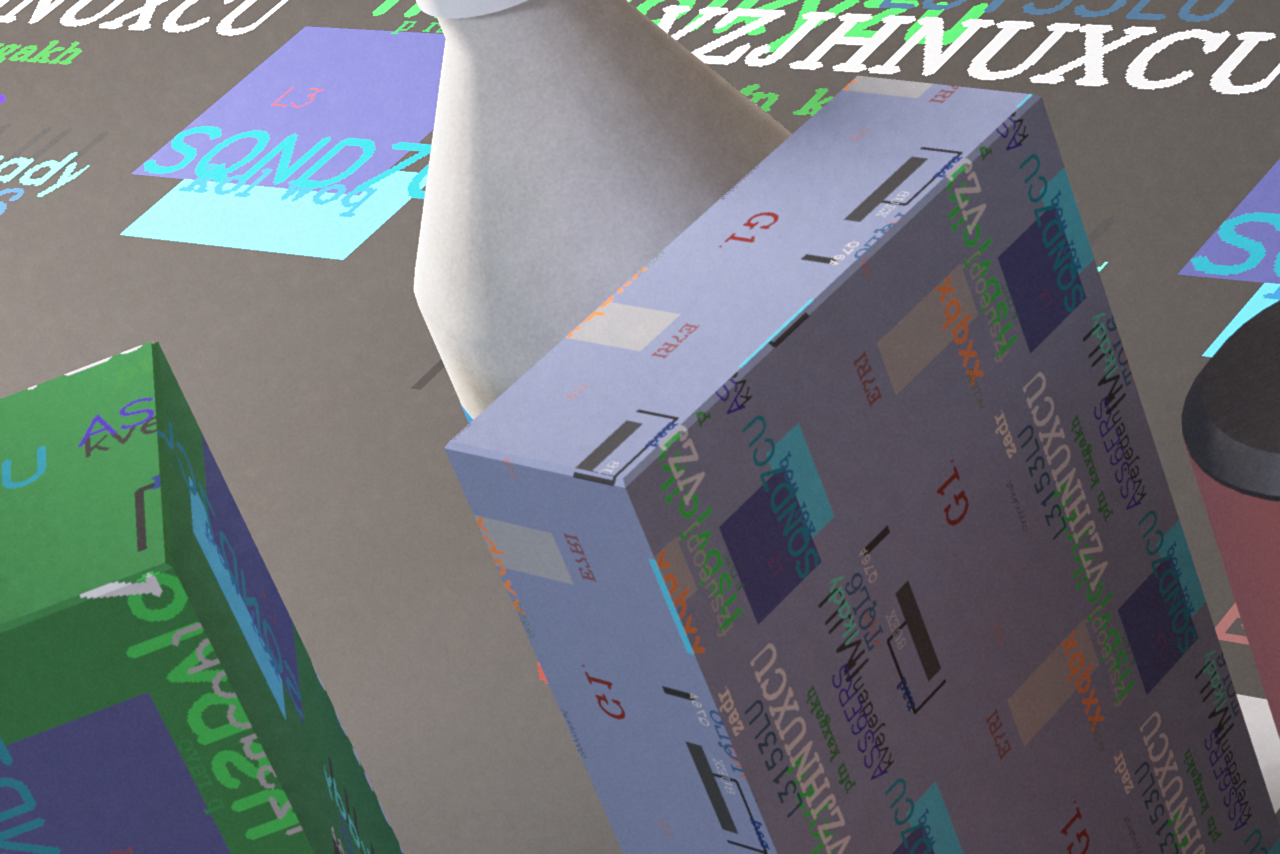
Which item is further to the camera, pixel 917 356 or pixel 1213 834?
pixel 1213 834

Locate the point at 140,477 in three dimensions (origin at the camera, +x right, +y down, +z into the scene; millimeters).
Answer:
(-71, 7, 547)

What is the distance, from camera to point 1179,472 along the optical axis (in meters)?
0.763

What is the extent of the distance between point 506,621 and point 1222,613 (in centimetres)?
15.9

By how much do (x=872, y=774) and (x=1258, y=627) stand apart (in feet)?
0.193

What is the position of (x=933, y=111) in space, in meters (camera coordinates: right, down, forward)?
(0.043, -0.046, 0.562)

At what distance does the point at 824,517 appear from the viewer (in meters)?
0.536

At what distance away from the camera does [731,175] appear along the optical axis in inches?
23.76

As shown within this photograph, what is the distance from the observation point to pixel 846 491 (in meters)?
0.539

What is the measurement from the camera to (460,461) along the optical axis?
0.531m

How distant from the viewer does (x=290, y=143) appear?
1030 millimetres

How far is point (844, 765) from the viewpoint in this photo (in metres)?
0.547

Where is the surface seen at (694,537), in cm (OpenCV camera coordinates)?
(0.7, 1.5, 51.8)

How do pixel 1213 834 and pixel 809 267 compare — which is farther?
pixel 1213 834

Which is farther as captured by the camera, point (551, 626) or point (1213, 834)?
point (1213, 834)

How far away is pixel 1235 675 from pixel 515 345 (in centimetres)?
17.3

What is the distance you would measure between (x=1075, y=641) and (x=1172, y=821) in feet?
0.140

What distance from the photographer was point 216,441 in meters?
0.907

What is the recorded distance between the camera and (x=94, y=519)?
1.778ft

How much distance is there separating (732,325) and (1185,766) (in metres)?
0.125
